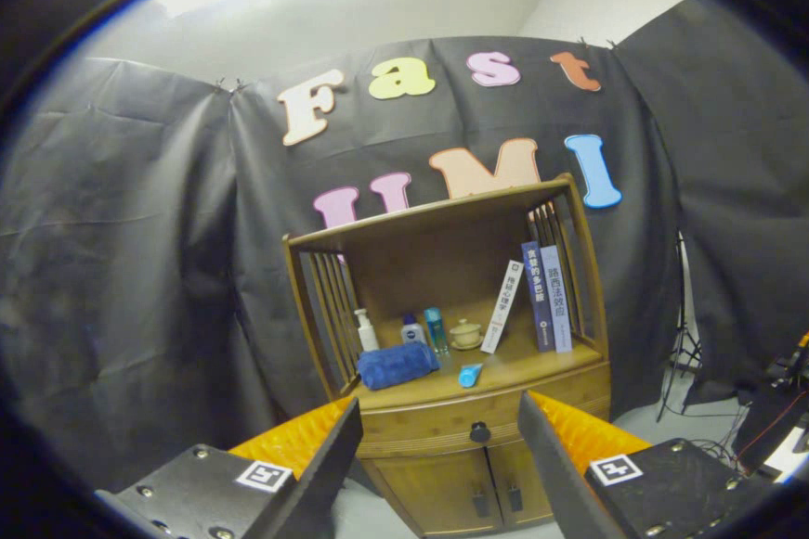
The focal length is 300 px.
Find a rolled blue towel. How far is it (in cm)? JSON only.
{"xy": [396, 365], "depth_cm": 63.0}
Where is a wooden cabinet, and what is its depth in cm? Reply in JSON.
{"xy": [449, 374], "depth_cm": 63.8}
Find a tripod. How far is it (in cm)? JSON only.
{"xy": [681, 346], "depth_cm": 103.6}
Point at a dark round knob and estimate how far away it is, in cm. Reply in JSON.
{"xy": [479, 432], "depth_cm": 50.1}
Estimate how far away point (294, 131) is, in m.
0.812
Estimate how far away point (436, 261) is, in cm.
85.0
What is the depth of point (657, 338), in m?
0.963
